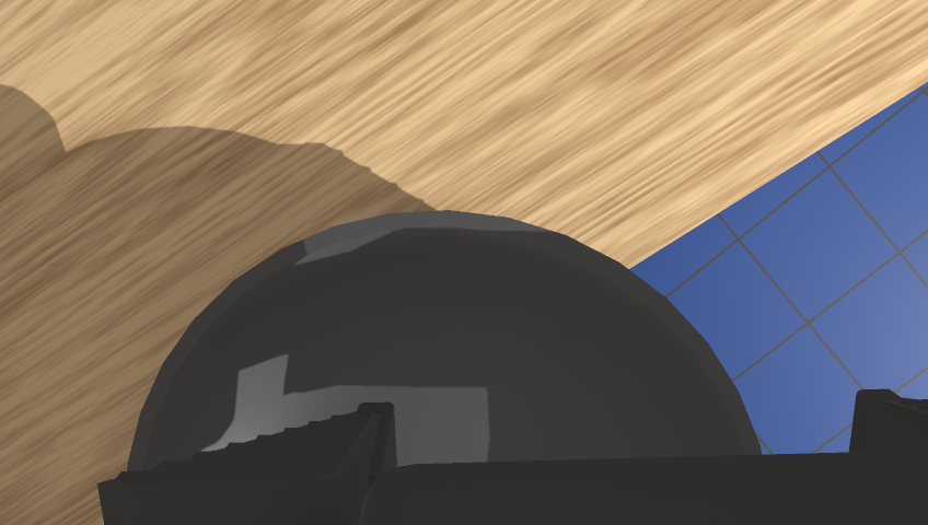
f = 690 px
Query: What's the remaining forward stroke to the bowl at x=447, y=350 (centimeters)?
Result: 3.3 cm
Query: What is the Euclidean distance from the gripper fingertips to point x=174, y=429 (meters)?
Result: 0.090 m
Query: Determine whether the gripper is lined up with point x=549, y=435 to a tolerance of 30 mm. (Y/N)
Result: Y
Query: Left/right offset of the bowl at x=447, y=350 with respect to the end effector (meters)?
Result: left by 0.033 m
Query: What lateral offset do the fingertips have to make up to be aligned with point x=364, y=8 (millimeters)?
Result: left by 51 mm
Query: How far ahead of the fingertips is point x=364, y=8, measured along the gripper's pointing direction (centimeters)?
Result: 4.9 cm
